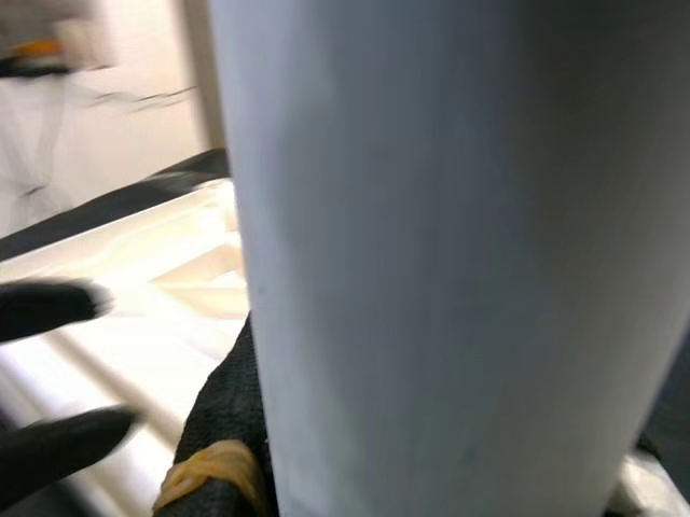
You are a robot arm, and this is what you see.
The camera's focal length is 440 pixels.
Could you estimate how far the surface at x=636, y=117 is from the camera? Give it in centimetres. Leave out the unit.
4.0
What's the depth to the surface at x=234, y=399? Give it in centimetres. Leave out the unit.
7.0
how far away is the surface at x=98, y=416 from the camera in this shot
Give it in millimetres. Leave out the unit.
145
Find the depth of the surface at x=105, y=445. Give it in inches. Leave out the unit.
5.6
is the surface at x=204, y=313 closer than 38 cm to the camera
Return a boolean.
true
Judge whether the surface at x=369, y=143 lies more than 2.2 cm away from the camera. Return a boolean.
true
